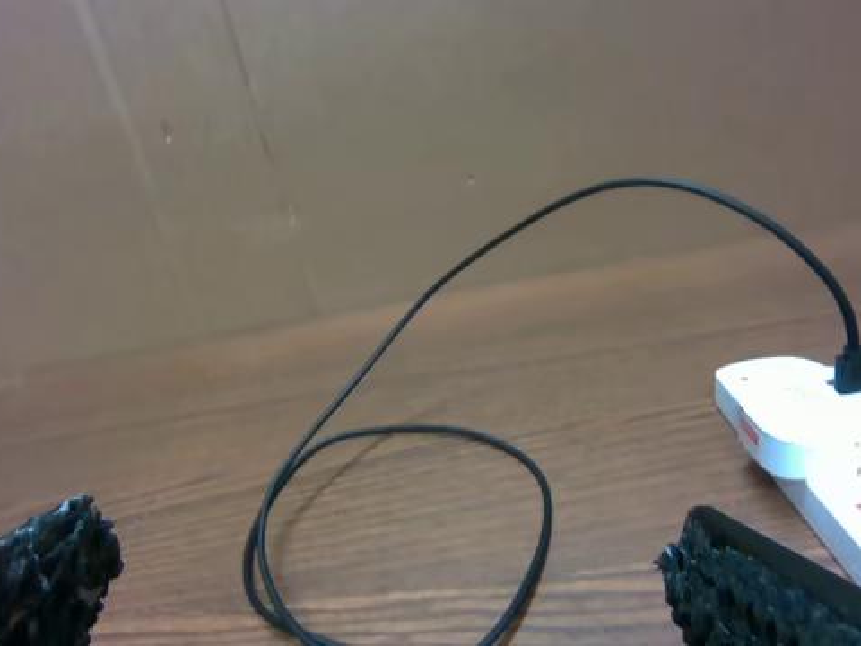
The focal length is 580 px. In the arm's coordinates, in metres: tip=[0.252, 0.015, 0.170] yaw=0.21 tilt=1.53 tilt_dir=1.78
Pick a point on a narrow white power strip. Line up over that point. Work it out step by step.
Narrow white power strip: at (852, 476)
Where the gripper would land: below the image
Error right in the image ≈ 0.182 m
Error up in the image ≈ 0.141 m
Image right, in the arm's axes = (cos(yaw), sin(yaw)) = (cos(0.21), sin(0.21)) = (0.978, 0.208)
Image up, in the arm's axes = (-sin(yaw), cos(yaw)) = (-0.208, 0.978)
Move = error right × image right + error up × image up = 0.182 × (0.978, 0.208) + 0.141 × (-0.208, 0.978) = (0.149, 0.176) m
Target = tip + move = (0.252, 0.015) + (0.149, 0.176) = (0.401, 0.191) m
Length of the move = √(0.149² + 0.176²) = 0.231 m
Lined up already (within 0.02 m)? 0.231 ≥ 0.02, so no
